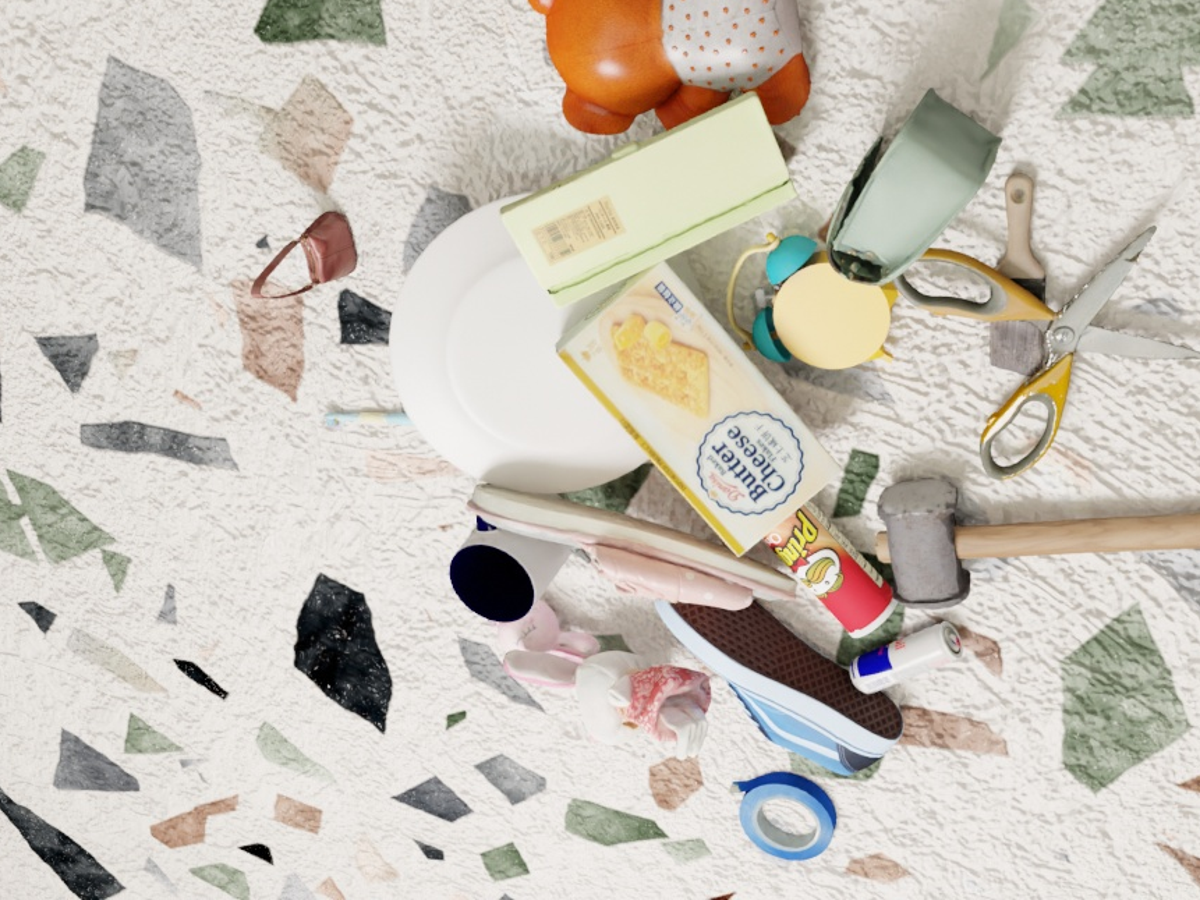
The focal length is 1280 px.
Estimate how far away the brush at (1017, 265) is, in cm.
89.1
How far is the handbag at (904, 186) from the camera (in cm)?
82.9
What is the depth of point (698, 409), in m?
0.91
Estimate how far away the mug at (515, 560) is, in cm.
108.6
